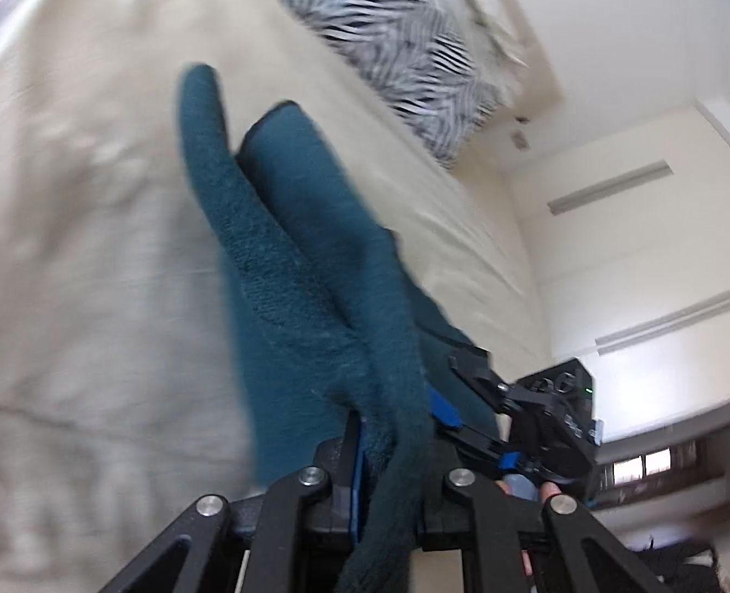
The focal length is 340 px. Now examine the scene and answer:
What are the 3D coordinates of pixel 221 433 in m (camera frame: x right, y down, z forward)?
(-0.079, 0.072, 0.159)

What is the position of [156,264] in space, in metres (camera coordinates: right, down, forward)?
(-0.118, -0.020, 0.163)

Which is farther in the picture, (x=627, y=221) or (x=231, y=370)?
(x=627, y=221)

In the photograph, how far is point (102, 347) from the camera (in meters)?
0.125

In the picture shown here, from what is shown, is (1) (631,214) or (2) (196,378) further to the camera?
(1) (631,214)

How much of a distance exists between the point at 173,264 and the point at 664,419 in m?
2.023

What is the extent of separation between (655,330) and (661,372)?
232 mm

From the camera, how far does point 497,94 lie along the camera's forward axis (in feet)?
2.604

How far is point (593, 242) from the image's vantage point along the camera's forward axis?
5.593 feet

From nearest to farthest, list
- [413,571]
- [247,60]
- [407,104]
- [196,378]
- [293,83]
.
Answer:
[196,378], [413,571], [247,60], [293,83], [407,104]

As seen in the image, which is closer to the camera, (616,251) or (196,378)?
(196,378)

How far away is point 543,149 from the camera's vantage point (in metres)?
2.039

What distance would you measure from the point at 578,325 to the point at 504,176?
127.2cm

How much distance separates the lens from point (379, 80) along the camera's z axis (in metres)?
0.585

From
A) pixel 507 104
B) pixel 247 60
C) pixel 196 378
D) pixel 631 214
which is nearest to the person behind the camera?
pixel 196 378

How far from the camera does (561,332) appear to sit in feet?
5.518

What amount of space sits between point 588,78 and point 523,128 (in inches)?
24.16

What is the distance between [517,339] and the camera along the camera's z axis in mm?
728

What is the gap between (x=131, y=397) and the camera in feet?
0.422

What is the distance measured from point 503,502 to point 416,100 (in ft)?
2.449

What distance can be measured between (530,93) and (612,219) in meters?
0.929

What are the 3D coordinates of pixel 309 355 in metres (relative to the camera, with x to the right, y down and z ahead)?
(-0.022, 0.023, 0.128)

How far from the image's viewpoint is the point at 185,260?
17.9 centimetres
